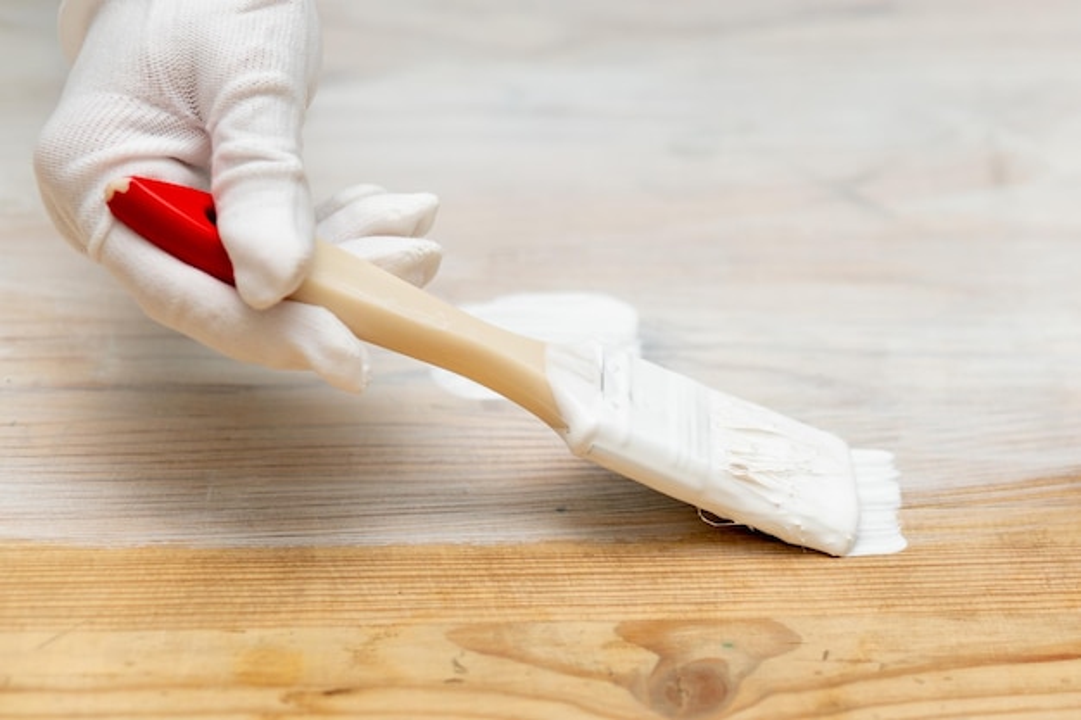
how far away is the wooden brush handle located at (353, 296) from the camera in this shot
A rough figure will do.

484 mm

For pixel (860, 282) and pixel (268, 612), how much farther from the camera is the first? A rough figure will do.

127 mm

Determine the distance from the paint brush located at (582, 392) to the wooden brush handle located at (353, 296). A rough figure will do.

65 mm

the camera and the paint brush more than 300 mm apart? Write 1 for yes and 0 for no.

1

